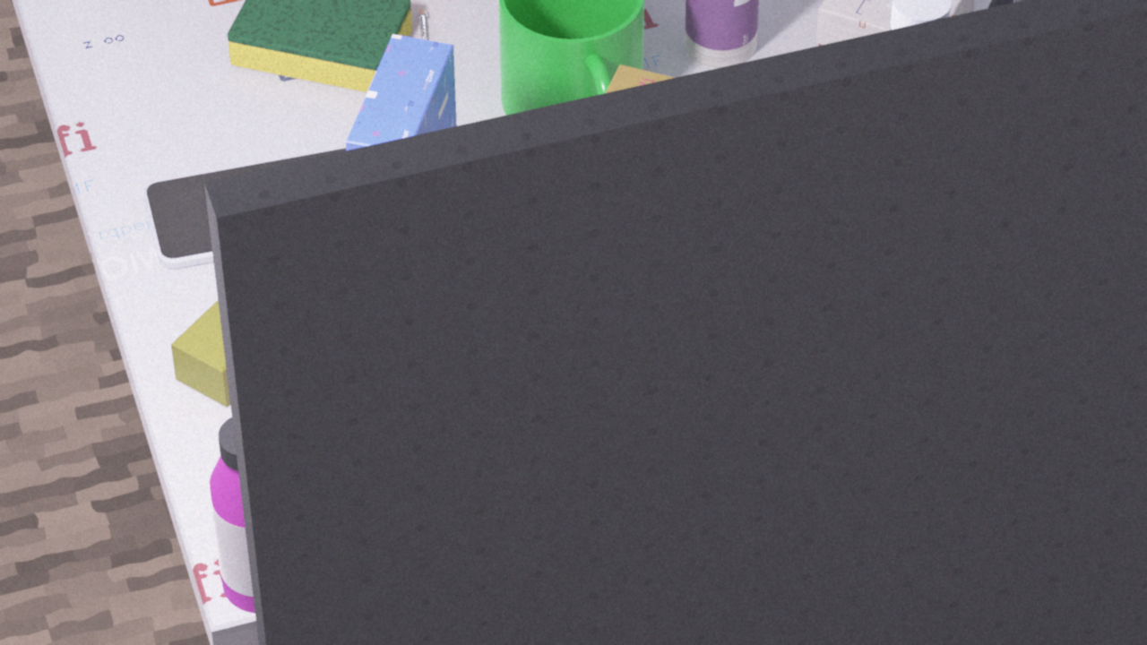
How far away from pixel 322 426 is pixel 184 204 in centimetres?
70.9

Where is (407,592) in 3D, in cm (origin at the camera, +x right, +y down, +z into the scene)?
(-7.2, 11.6, 141.4)

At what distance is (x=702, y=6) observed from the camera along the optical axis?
2069mm

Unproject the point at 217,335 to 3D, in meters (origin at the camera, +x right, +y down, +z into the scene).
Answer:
(-0.206, 0.008, 1.899)

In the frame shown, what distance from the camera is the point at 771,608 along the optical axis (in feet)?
4.943

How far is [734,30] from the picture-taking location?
207.9 cm

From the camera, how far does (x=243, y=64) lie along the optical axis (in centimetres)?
209.7

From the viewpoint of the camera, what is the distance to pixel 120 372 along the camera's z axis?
2.929 m

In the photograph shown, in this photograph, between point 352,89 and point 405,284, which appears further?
point 352,89

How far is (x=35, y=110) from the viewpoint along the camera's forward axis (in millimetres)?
3161

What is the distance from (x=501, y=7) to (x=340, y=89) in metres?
0.137

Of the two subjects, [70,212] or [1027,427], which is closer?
[1027,427]

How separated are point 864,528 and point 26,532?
145.1 cm

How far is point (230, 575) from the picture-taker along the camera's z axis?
1786 mm

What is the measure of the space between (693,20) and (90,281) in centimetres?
106.9

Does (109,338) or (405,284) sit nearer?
(405,284)

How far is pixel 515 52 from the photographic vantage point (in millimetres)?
2017

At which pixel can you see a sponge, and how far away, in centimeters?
(317, 38), 208.1 centimeters
